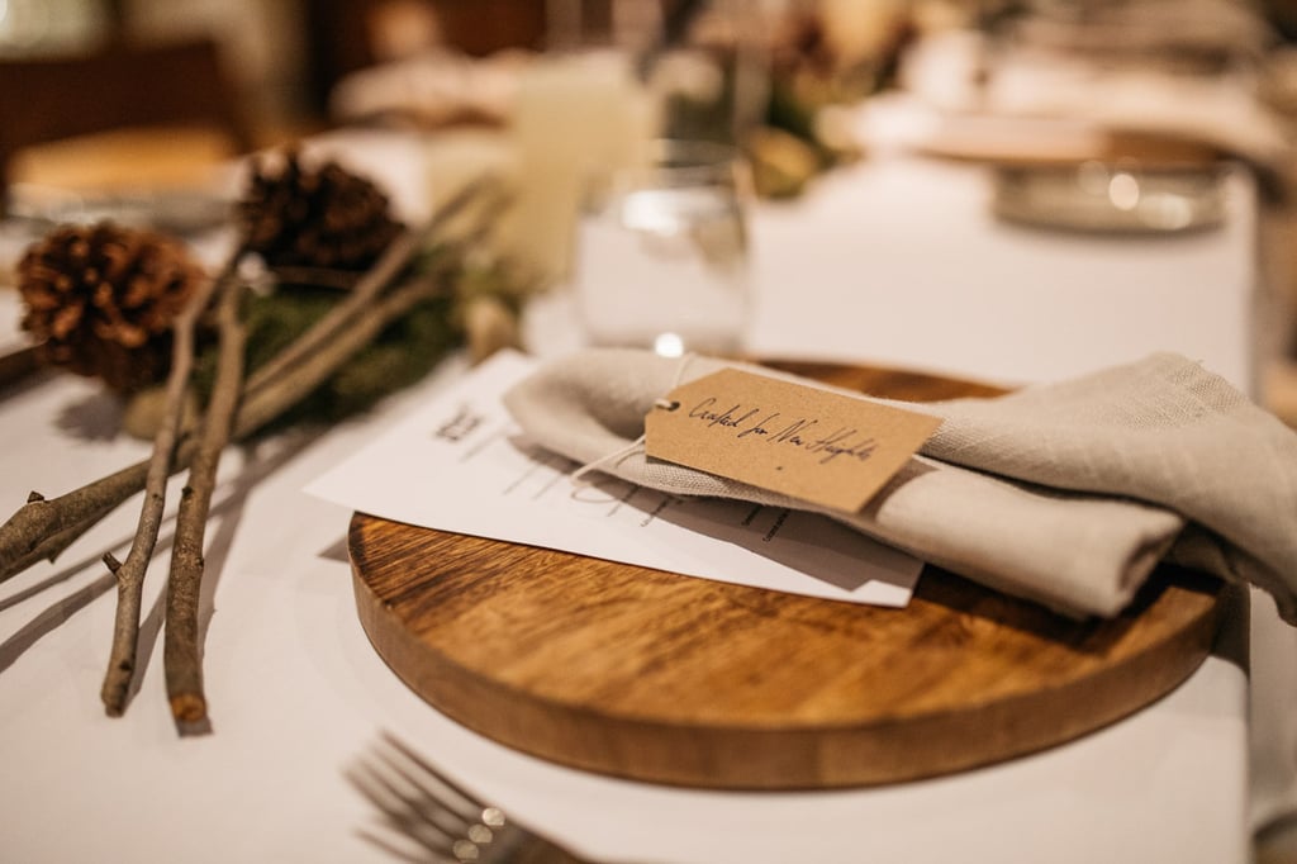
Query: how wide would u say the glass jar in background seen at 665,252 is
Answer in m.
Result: Just about 0.091 m.
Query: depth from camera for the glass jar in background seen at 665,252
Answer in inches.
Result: Depth: 25.6 in.
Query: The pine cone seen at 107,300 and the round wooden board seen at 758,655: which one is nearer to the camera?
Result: The round wooden board sits closer.
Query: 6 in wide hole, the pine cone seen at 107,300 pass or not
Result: yes
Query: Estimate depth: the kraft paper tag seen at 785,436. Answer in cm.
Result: About 48.7 cm.
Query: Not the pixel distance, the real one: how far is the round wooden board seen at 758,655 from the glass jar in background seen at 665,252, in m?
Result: Around 0.259 m, point to point.
